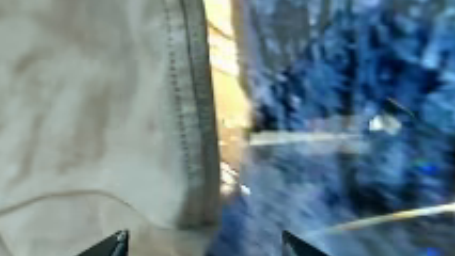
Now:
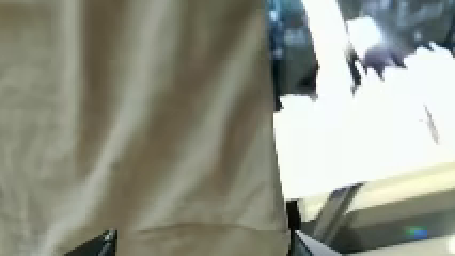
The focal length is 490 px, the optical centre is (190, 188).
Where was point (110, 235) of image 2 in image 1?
on the gripper
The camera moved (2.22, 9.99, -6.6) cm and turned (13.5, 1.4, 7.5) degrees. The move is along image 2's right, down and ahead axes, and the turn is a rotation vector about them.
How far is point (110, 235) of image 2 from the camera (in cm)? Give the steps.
Same point in image 1: it moves with the camera, so can't triangulate
Estimated depth ≈ 16.0 cm
